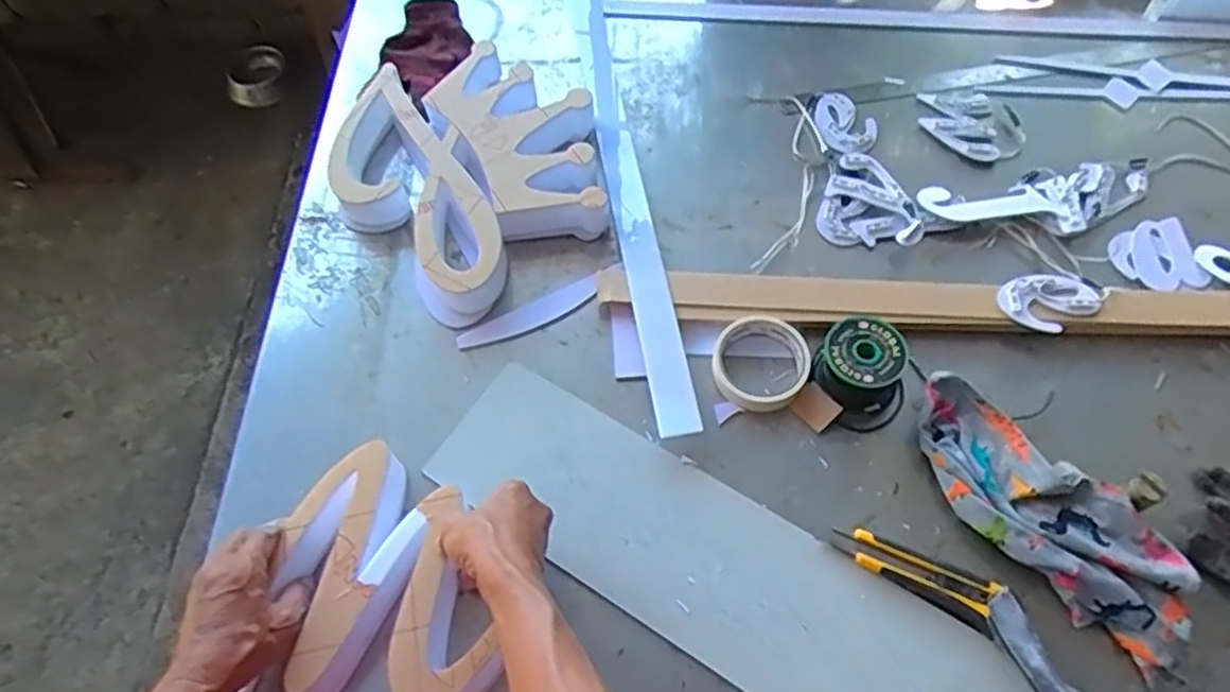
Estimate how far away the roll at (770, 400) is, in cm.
70.5
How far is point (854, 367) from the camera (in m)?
0.652
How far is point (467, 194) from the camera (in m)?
0.797
